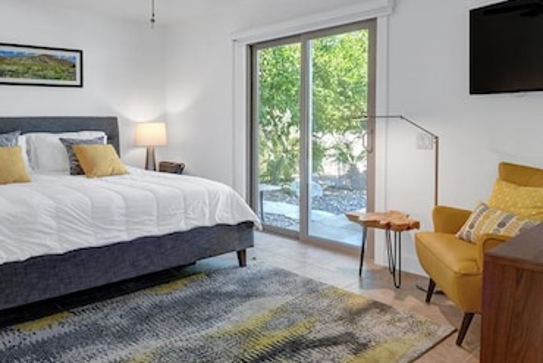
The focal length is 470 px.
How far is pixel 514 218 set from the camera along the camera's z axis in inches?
110

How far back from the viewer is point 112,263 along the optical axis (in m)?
3.05

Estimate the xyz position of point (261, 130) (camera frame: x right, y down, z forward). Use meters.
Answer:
(-0.12, -0.57, 5.09)

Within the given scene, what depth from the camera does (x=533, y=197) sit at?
112 inches

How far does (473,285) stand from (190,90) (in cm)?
405

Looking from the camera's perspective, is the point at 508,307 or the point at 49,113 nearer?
the point at 508,307

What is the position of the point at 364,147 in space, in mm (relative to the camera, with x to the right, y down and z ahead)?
(791, -307, 4195)

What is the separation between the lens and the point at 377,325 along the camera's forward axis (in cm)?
295

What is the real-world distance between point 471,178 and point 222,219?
183 cm

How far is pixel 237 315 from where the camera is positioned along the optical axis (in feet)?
9.87

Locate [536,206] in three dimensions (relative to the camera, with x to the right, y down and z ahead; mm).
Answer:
(1440, 122, 2812)

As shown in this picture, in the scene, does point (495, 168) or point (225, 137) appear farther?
point (225, 137)

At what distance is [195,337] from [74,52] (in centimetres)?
380

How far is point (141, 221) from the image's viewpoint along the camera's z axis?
3.16 metres

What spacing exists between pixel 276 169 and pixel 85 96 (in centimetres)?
240

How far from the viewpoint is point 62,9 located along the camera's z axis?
16.1 ft

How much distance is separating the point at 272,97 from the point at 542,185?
266 centimetres

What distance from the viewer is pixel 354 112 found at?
14.0 ft

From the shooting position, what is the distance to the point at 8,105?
4.63 meters

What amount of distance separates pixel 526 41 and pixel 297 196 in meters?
2.46

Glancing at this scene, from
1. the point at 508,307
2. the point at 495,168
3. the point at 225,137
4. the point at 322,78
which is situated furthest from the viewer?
the point at 225,137

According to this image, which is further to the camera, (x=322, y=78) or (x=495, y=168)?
(x=322, y=78)

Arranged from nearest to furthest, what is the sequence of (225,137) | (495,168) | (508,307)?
(508,307) → (495,168) → (225,137)
